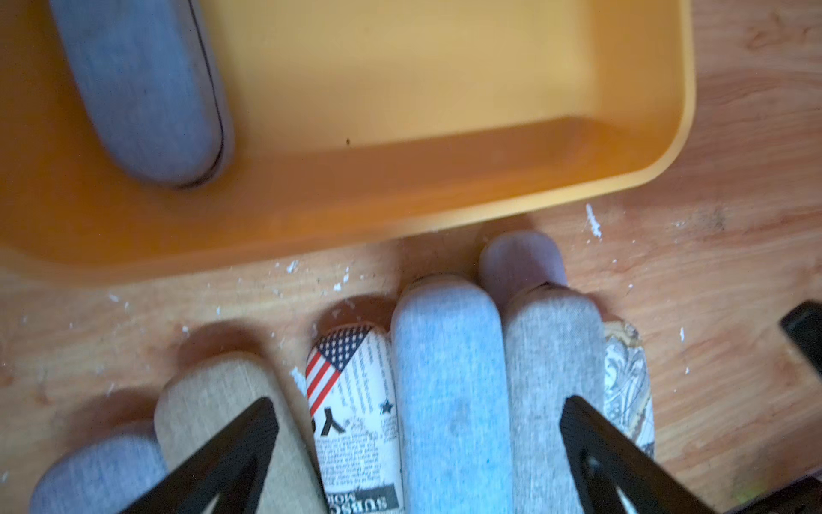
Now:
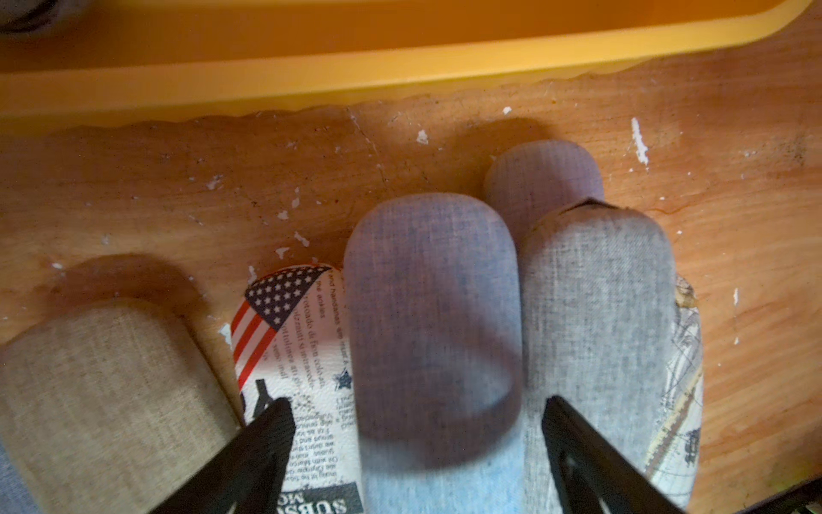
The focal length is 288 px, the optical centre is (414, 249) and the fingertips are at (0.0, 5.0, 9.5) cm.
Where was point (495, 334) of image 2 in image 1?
[489, 373]
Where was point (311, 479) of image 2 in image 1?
[361, 482]
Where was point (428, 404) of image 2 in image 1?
[447, 420]
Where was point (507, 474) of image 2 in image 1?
[500, 469]
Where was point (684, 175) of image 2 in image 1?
[630, 243]
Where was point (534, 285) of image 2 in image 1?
[512, 340]
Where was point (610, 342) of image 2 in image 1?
[563, 377]
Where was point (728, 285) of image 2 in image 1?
[674, 325]
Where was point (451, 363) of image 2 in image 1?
[461, 392]
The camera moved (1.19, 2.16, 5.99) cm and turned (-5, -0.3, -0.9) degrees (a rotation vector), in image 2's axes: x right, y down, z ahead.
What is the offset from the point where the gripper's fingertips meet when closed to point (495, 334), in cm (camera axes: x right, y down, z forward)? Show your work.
Same point in image 1: (489, 373)
Lens distortion: small, but non-square pixels can throw off triangulation
Depth ≈ 9.5 cm
Right of the camera ≈ 2.7 cm
Down from the camera ≈ 2.6 cm
Offset = (right, down, depth) − fingertips = (2.7, 2.6, 9.5) − (0.0, 5.0, 9.5) = (2.7, -2.4, 0.0) cm
If I closed now, would that point be between the fingertips? no
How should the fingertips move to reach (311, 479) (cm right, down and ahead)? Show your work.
Same point in image 1: (361, 482)
Lens distortion: small
Corrected for the turn = (361, 482) rotated by (5, 0.3, 0.9) degrees = (363, 442)
Disparity in x = 363 − 311 = 52 px
Pixels from centre = 363 − 414 = -51 px
Depth = (focal length × move right − pixels from centre × move ahead) / disparity = (288 × 1.19 − (-51) × 5.99) / 52 = (342.72 − (-305.49)) / 52 = 648.21 / 52 = 12.5 cm
Right of the camera ≈ -4.5 cm
Down from the camera ≈ 9.4 cm
Offset = (right, down, depth) − fingertips = (-4.5, 9.4, 12.5) − (0.0, 5.0, 9.5) = (-4.5, 4.4, 3.0) cm
If I closed now, would that point be between the fingertips? no
